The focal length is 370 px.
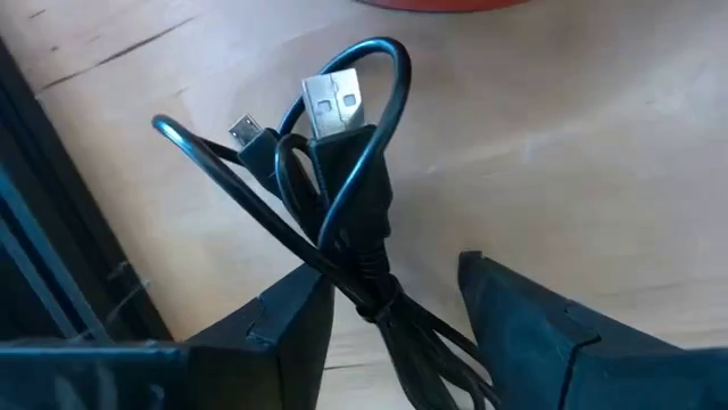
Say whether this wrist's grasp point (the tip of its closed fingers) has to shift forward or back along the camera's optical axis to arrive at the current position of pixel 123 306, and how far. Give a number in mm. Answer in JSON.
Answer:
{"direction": "forward", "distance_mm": 25}

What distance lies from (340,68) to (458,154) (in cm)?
3.8

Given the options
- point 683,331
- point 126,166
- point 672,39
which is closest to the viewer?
point 672,39

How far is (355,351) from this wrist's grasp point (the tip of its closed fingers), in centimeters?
3.8

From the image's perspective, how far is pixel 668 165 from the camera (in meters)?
0.087

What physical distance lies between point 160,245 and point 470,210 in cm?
10.7

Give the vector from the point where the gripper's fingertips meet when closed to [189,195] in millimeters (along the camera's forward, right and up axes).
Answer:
(12, -69, 23)

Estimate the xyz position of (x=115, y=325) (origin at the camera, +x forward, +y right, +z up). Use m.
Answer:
(0.133, -0.092, -0.043)

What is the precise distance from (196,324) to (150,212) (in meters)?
0.046

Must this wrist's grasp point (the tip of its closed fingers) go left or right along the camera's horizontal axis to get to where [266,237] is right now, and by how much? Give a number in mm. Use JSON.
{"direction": "left", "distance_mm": 43}

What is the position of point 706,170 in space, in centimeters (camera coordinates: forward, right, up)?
(8.5, 8.0, 0.9)

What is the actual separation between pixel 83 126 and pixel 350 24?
96 millimetres

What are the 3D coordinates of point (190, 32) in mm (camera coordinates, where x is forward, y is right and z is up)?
(102, -49, 49)

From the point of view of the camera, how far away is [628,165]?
0.089 metres

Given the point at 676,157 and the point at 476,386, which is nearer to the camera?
the point at 676,157

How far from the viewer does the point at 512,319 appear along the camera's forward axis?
0.244ft

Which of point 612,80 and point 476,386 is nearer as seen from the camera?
point 612,80

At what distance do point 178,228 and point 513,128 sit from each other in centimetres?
11.1

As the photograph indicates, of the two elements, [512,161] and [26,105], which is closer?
[512,161]

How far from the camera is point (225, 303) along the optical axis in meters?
0.134

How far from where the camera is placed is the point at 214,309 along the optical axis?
0.136 meters

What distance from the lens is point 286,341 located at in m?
0.062

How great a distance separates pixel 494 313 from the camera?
0.082 m

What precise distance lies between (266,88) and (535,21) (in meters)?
0.070

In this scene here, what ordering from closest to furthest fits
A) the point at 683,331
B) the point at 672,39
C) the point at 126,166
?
the point at 672,39 < the point at 683,331 < the point at 126,166

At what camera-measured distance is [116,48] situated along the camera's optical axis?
109mm

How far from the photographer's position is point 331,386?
136mm
